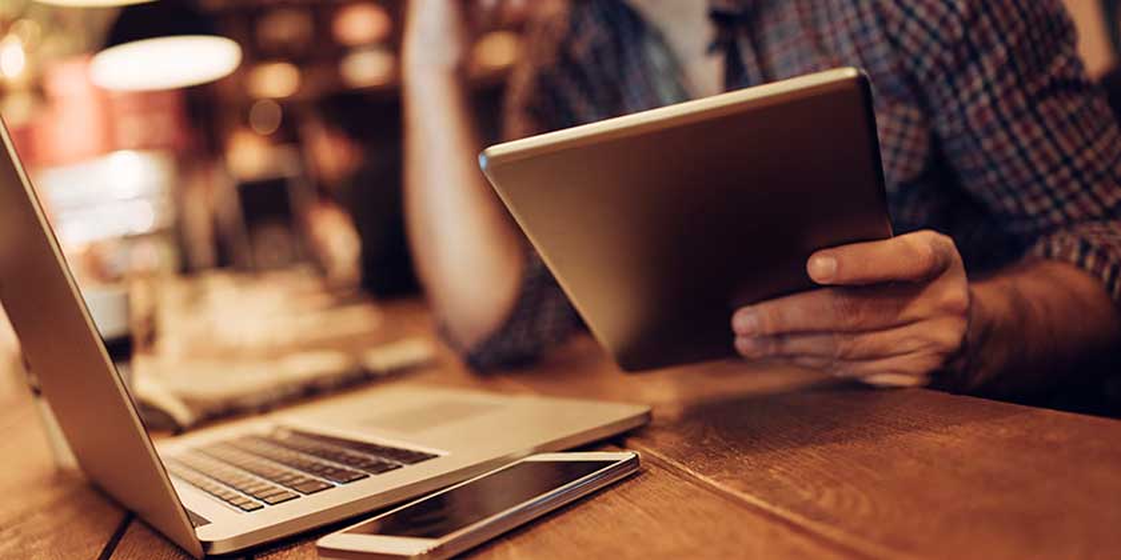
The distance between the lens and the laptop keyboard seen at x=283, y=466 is 28.8 inches.
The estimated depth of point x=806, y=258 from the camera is 28.3 inches.
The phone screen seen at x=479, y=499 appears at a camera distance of 24.1 inches.
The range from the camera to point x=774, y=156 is 25.5 inches.
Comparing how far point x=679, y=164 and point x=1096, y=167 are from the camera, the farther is point x=1096, y=167.
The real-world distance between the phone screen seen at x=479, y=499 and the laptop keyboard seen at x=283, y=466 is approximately 6.6 inches.
